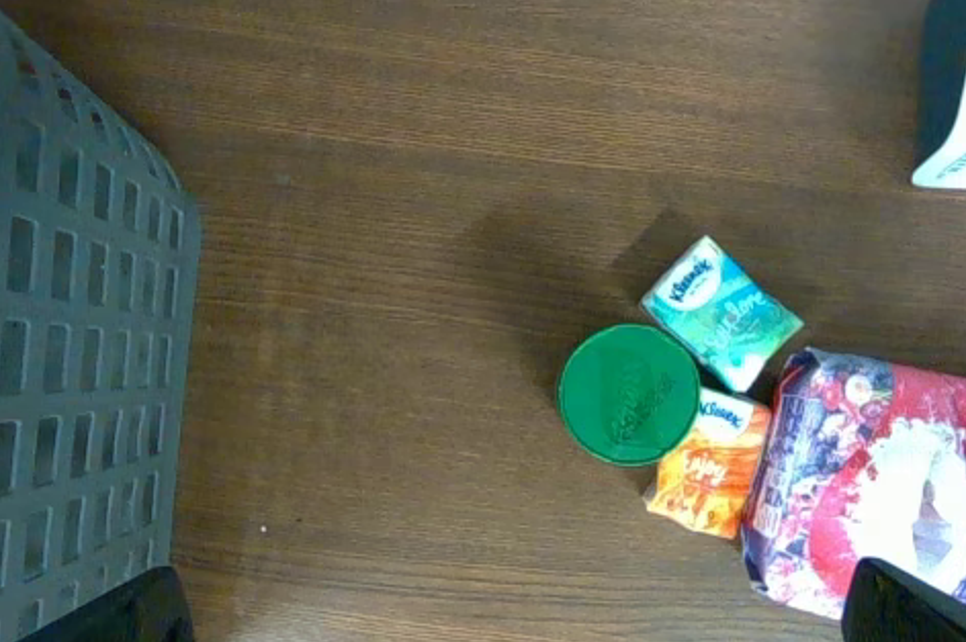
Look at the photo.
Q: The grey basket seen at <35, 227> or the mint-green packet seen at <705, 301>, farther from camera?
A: The mint-green packet is further.
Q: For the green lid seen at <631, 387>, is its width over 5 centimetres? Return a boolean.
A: true
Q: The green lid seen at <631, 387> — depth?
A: The depth is 0.310 metres.
